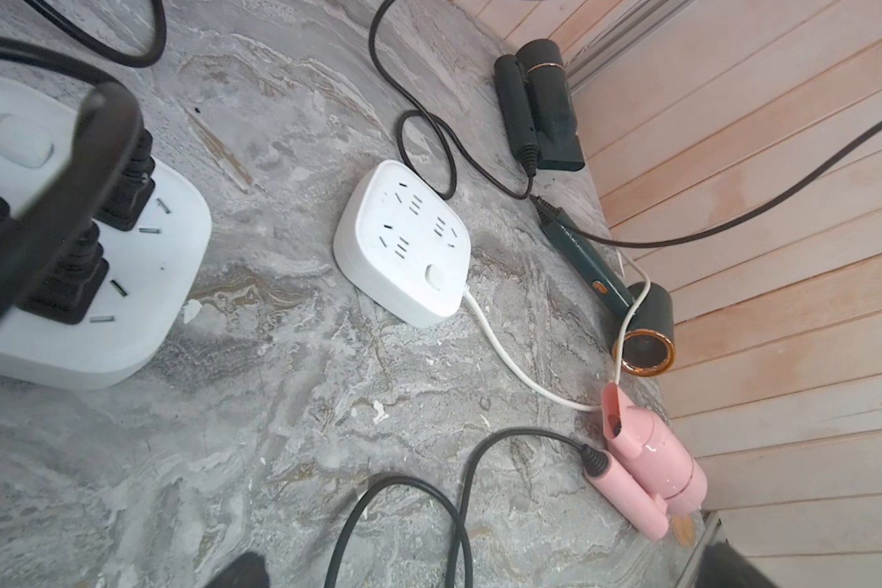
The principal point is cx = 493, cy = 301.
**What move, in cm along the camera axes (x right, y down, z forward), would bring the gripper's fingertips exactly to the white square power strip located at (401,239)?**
(-5.6, -9.9, 20.5)

